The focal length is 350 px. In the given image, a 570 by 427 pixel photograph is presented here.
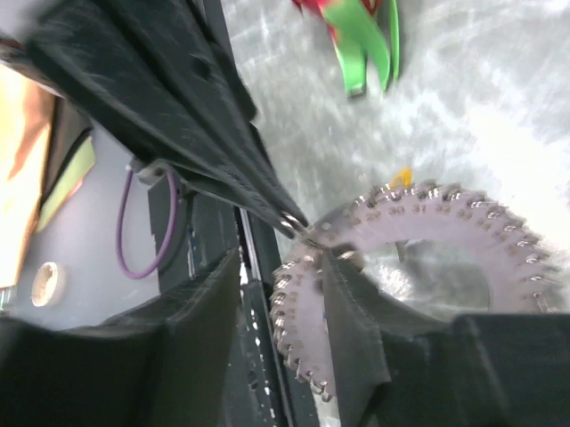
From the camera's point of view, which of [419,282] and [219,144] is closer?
[219,144]

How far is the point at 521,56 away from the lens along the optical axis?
9.31 inches

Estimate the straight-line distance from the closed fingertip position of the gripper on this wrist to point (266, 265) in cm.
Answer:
16.7

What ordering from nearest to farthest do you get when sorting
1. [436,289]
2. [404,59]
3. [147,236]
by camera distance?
[436,289], [404,59], [147,236]

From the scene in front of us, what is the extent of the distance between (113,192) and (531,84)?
493 mm

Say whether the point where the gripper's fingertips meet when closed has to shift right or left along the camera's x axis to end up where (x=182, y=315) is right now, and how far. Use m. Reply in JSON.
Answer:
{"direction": "left", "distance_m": 0.019}

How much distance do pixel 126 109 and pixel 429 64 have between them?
0.234 meters

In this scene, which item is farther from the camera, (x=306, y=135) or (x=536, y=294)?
(x=306, y=135)

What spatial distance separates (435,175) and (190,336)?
0.719 feet

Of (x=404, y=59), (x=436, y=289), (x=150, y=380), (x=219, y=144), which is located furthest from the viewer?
(x=404, y=59)

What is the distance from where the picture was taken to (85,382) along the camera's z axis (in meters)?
0.044

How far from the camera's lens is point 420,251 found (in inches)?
9.44

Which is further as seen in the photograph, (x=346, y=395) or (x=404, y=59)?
(x=404, y=59)

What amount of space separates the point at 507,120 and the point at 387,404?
0.776 feet

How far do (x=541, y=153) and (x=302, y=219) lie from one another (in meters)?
0.164

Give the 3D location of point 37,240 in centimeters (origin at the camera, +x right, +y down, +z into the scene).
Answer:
(-43.6, 5.0, 59.5)

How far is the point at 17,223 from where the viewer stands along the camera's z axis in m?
0.592

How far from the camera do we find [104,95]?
13.2 centimetres

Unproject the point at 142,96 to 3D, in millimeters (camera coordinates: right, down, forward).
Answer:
(-59, -45, 137)

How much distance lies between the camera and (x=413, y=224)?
0.520 ft

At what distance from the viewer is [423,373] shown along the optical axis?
3.9cm

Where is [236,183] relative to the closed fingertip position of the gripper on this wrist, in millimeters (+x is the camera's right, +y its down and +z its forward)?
(-18, -30, 0)

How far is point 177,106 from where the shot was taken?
14.3 cm

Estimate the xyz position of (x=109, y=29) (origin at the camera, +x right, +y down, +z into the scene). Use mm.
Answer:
(-67, -67, 128)

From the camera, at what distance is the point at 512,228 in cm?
15.1

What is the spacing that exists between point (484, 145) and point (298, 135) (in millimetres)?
159

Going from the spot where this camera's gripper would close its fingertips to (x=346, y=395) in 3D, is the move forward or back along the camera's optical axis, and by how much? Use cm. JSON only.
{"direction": "back", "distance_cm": 7.3}
